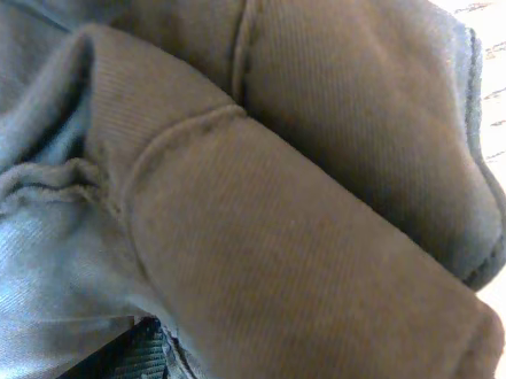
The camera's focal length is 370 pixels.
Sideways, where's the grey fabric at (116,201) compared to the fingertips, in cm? Approximately 2.7 centimeters left.
